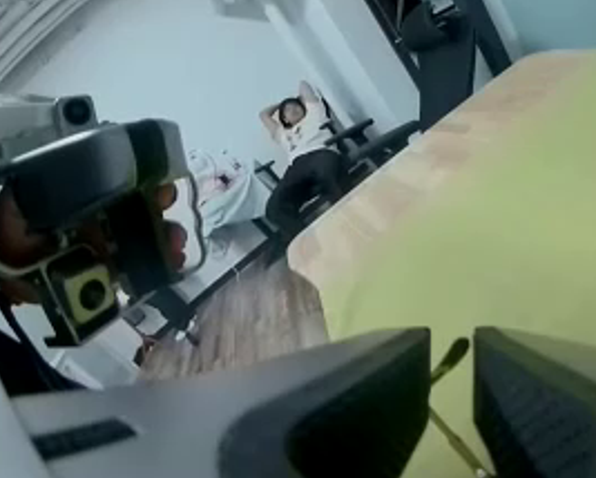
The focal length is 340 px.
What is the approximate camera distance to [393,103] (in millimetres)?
1969

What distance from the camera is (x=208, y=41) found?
102.30 inches

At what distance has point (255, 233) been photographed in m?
3.068

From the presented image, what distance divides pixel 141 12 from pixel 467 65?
281.1cm

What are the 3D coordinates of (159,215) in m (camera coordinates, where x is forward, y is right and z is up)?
(0.193, -0.075, 0.011)

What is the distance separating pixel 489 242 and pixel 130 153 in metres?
0.328

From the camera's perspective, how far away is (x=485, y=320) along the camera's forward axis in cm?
26.3

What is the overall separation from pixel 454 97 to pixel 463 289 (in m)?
0.987

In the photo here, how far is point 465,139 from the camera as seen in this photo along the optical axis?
1.786 ft

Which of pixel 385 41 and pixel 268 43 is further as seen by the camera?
pixel 268 43

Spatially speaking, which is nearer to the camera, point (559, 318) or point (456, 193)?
point (559, 318)

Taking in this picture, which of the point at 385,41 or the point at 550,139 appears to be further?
the point at 385,41

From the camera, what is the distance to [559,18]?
2.487ft

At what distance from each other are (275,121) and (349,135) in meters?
1.227

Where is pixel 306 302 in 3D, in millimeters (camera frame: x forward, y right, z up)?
(2082, 44, -373)

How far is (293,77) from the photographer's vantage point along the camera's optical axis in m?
2.648

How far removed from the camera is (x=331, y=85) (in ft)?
7.963

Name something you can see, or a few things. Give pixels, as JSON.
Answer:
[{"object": "glasses", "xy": [460, 447]}]
